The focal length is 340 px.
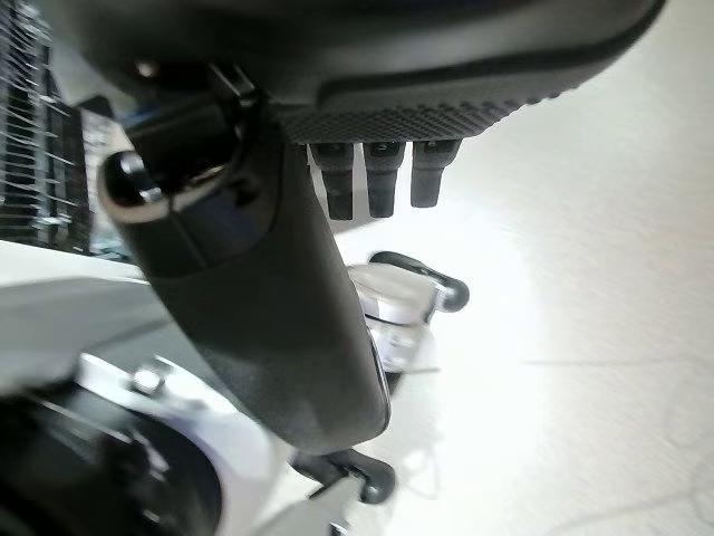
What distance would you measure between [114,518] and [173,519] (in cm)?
2.4

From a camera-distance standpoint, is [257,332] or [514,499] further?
[514,499]

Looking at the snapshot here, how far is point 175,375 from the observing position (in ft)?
0.53

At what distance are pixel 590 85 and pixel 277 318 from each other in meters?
0.81

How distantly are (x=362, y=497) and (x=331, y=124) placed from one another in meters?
0.64

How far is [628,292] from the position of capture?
57.5cm

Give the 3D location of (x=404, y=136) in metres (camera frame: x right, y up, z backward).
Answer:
(0.011, 0.034, -0.081)

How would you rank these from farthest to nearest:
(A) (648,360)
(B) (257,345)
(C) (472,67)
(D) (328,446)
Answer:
(A) (648,360) > (D) (328,446) > (B) (257,345) > (C) (472,67)

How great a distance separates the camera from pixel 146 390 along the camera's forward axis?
6.04 inches

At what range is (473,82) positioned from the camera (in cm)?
5.5

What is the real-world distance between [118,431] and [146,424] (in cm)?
1.1

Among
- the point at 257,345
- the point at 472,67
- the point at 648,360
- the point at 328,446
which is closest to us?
the point at 472,67

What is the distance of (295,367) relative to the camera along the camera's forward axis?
0.08m

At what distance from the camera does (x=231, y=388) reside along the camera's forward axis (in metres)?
0.08

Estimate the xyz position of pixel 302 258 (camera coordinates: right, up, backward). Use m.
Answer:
(-0.010, 0.004, -0.064)

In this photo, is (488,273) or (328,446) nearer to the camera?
(328,446)

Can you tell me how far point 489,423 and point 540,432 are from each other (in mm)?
83

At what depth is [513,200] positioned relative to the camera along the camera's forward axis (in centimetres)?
62.9

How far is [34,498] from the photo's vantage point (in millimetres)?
110

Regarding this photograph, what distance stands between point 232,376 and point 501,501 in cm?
67.5

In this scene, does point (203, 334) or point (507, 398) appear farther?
point (507, 398)

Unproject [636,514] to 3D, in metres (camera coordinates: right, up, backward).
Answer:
(0.454, -0.382, -0.544)

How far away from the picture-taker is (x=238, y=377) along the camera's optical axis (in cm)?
7.8
